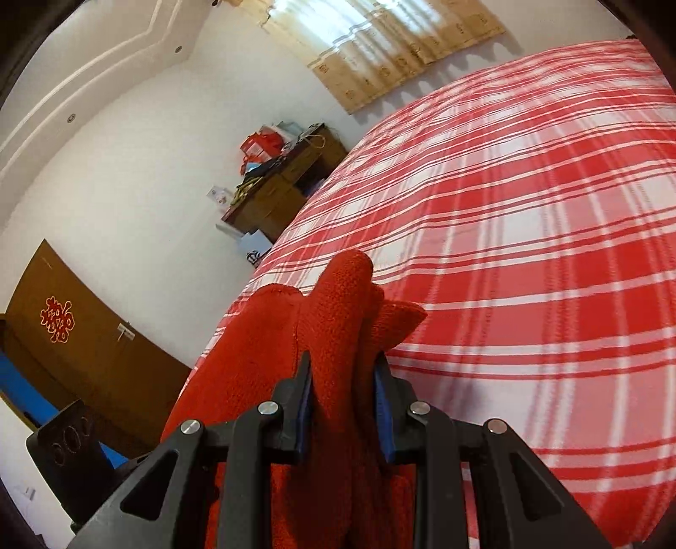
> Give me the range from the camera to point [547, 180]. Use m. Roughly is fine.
0.2
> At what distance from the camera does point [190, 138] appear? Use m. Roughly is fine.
1.8
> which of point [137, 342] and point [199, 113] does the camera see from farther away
point [199, 113]
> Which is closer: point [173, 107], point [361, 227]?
point [361, 227]
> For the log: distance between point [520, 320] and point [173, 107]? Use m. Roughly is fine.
2.9
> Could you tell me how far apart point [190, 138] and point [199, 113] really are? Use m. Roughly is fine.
0.3
